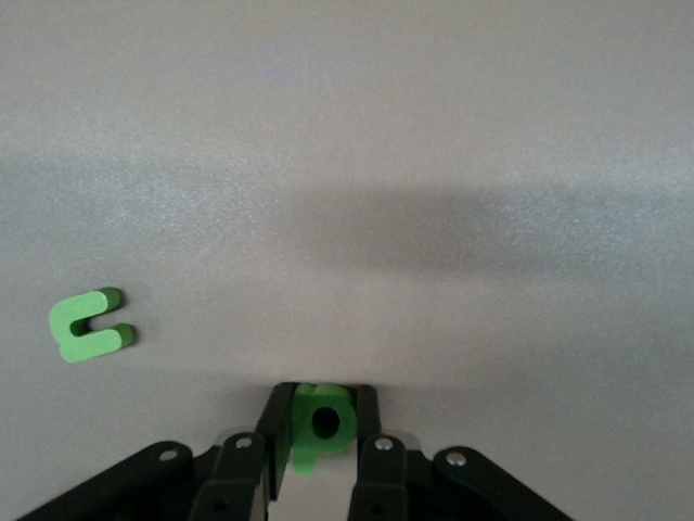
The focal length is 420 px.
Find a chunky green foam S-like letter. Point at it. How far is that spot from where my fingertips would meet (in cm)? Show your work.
Where the fingertips would meet: pixel (324, 424), depth: about 16.4 cm
Chunky green foam S-like letter: pixel (80, 344), depth: about 15.1 cm
Ahead = object depth - fingertip depth = 15.1 - 16.4 = -1.3 cm
Right of the fingertips: about -8.7 cm
Down from the fingertips: about -3.4 cm
Distance = sqrt(ahead^2 + right^2 + down^2) = sqrt((-1.3)^2 + (-8.7)^2 + (-3.4)^2) = 9.4 cm
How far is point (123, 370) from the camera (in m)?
0.159
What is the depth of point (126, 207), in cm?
15.1
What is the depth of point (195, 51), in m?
0.144
